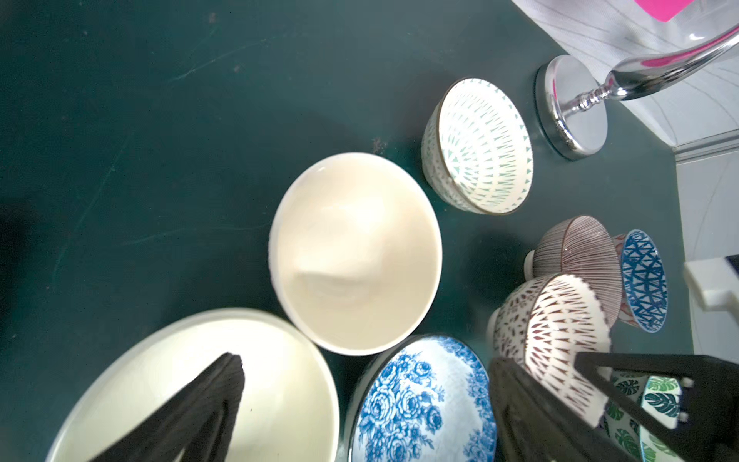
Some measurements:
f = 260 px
Advance the TCP 460 millimeters along its approach direction: would it remain short of the blue triangle-patterned bowl at (644, 280)?
Answer:
no
What lateral offset separates the blue triangle-patterned bowl at (644, 280) from the gripper's fingertips, in mm?
Answer:
359 millimeters right or so.
